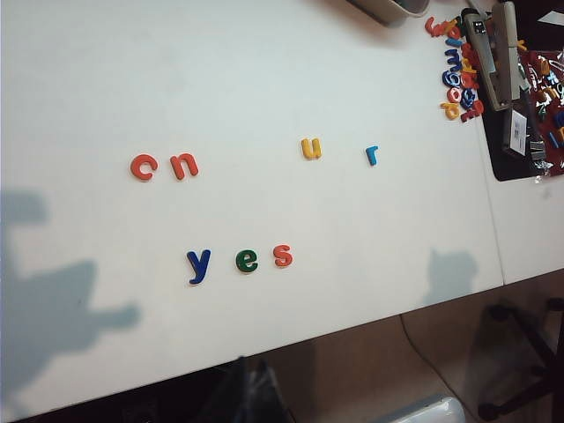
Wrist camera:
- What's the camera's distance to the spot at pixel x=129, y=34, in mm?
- About 398 mm
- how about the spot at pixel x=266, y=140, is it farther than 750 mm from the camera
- No
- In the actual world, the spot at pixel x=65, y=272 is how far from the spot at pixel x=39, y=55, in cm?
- About 19.6 cm
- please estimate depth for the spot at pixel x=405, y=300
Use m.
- About 0.518 m
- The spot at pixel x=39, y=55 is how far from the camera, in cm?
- About 35.9 cm
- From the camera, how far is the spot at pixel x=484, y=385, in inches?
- About 64.5 in
